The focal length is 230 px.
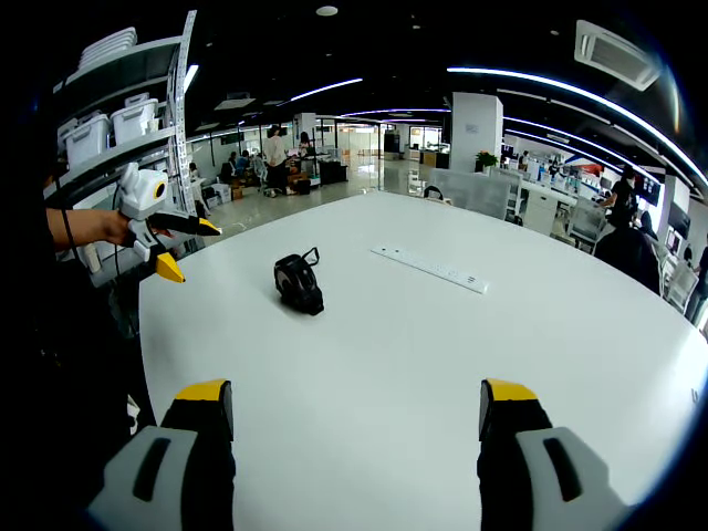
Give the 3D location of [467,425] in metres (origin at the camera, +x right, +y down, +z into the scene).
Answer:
(0.128, 0.178, 0.209)

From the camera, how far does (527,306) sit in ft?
1.244

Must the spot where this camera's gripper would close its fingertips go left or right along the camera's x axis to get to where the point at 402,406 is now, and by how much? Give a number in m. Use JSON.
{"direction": "right", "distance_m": 0.048}

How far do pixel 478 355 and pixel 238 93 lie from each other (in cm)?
581.4

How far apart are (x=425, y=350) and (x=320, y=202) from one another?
3588 mm

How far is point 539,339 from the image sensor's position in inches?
12.03

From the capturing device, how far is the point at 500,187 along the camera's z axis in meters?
0.906

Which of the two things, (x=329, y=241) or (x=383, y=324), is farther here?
(x=329, y=241)

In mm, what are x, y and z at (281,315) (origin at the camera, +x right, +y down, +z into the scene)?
(-133, 74, 386)

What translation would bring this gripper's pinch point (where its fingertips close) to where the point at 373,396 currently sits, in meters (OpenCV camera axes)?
(0.014, 0.088, 0.131)

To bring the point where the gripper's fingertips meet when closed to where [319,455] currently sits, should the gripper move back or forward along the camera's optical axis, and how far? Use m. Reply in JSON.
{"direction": "forward", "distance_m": 0.064}

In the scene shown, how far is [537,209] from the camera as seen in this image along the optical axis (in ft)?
7.312

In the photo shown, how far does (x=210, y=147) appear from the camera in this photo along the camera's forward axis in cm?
463.8

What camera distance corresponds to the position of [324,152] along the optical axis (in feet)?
16.796

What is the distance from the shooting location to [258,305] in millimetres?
407

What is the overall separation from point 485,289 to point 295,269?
0.374 metres

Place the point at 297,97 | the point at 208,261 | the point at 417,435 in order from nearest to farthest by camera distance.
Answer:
1. the point at 417,435
2. the point at 208,261
3. the point at 297,97

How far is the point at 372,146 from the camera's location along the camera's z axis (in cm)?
535.9

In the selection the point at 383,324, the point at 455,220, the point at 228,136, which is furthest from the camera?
the point at 228,136

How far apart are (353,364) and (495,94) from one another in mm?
5969

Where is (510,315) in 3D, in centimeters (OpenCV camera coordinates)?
(28.2, 7.9, 36.3)

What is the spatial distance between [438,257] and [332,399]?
0.426 meters

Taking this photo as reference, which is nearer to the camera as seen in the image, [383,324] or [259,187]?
[383,324]

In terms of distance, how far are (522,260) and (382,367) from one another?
1.726 feet

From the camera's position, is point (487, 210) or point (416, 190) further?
point (416, 190)

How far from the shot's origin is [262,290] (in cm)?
45.0

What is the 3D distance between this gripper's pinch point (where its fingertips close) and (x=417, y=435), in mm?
157
